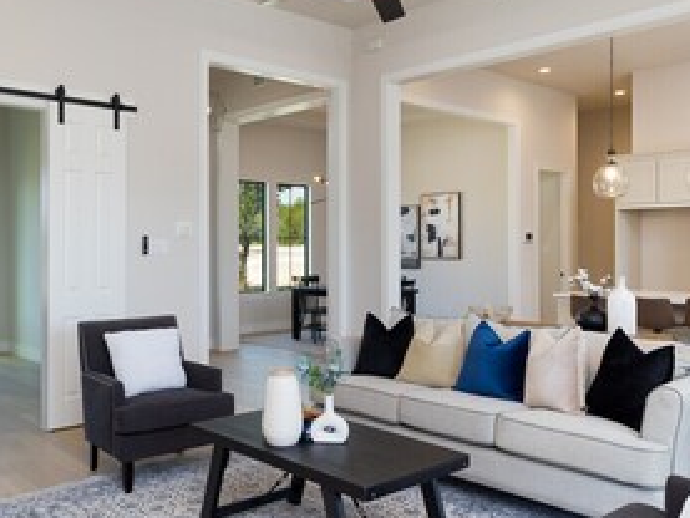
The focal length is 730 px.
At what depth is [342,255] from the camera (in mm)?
6961

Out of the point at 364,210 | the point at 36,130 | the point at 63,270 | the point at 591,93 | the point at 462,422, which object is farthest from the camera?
the point at 591,93

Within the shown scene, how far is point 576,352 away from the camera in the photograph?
12.3 ft

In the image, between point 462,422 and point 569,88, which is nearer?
point 462,422

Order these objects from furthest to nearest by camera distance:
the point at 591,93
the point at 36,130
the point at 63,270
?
the point at 591,93, the point at 36,130, the point at 63,270

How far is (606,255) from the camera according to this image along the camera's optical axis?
36.4ft

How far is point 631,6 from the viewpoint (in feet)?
16.1

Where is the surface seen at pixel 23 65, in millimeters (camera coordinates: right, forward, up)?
(-2209, 4959, 1325)

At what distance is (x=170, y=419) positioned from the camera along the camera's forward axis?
4.01 meters

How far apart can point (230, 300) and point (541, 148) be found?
451cm

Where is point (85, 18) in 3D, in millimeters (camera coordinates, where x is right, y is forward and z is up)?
(-1891, 5269, 1750)

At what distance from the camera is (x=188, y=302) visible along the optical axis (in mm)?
5866

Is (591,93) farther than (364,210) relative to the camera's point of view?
Yes

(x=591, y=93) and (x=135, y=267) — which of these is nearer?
(x=135, y=267)

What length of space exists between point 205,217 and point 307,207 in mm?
5705

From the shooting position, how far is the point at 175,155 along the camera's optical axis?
18.9 ft

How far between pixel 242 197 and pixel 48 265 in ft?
19.4

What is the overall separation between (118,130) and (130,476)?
267cm

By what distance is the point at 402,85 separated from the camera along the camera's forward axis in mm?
7006

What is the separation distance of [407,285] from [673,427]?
24.0 feet

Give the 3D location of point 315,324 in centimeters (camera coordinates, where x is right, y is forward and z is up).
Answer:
(-44, 1042, -94)

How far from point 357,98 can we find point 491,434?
13.5 ft

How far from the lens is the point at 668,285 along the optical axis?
898 centimetres
